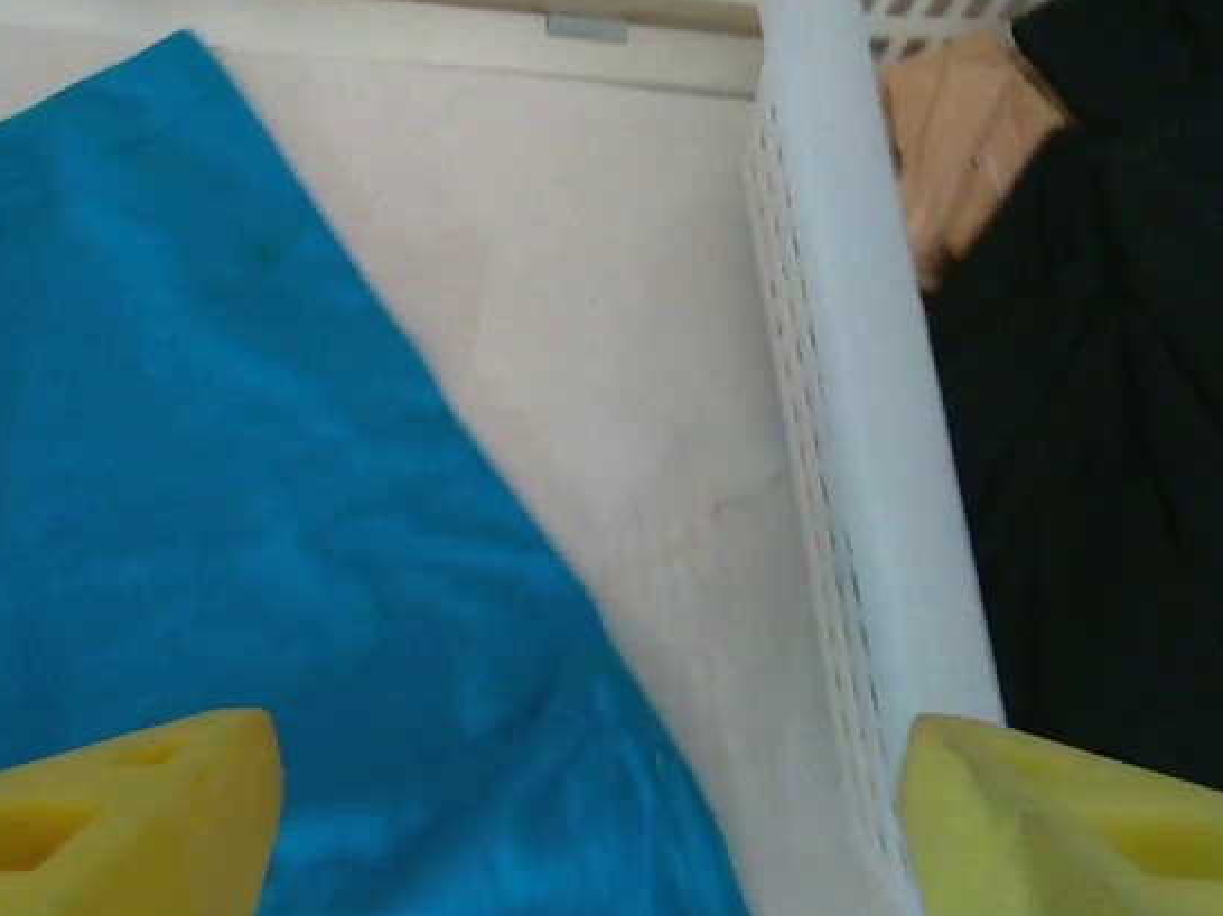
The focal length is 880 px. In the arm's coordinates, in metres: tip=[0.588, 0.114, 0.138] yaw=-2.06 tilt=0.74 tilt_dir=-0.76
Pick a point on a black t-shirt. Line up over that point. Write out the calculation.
Black t-shirt: at (1123, 352)
Going straight down, the gripper lands at: (476, 704)
Error right in the image ≈ 0.130 m
Error up in the image ≈ 0.075 m
Image right, in the arm's axes = (cos(yaw), sin(yaw)) = (cos(-2.06), sin(-2.06)) = (-0.470, -0.883)
Image up, in the arm's axes = (-sin(yaw), cos(yaw)) = (0.883, -0.470)
Move = error right × image right + error up × image up = 0.130 × (-0.470, -0.883) + 0.075 × (0.883, -0.470) = (0.005, -0.150) m
Goal = tip + move = (0.588, 0.114) + (0.005, -0.150) = (0.593, -0.036) m
Distance to move = √(0.005² + (-0.150)²) = 0.150 m
Lined up before moving (within 0.02 m)? 0.150 ≥ 0.02, so no
